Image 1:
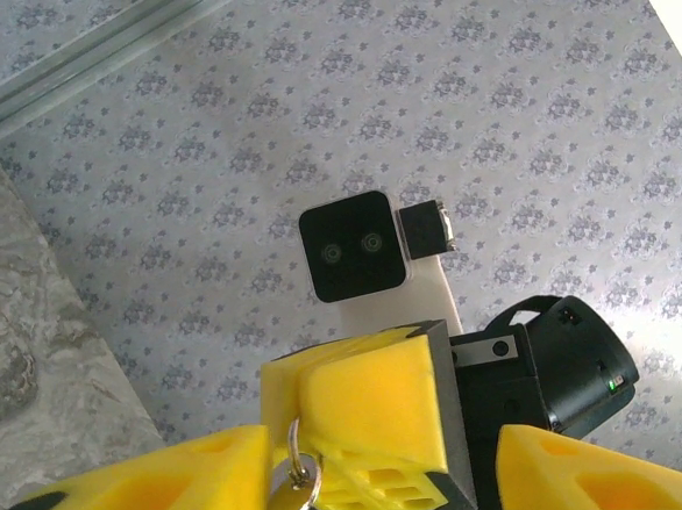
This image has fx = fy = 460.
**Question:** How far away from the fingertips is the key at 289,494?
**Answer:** 2.2 cm

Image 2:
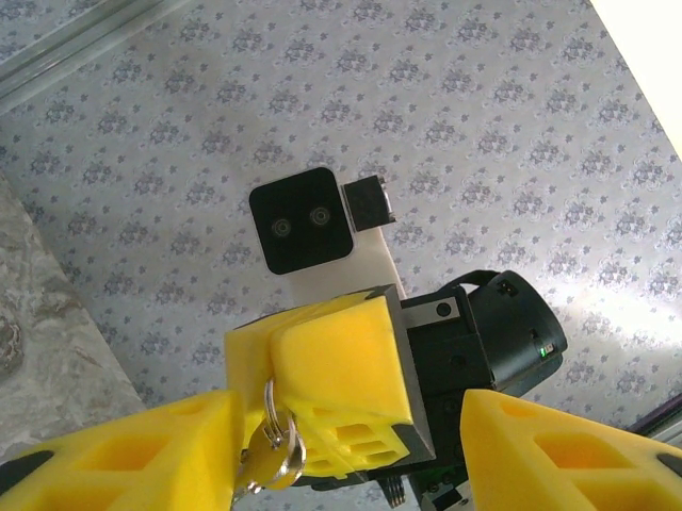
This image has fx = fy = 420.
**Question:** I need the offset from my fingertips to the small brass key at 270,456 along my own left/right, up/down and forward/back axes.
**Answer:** left 1.7 cm, then down 0.3 cm, then back 0.9 cm

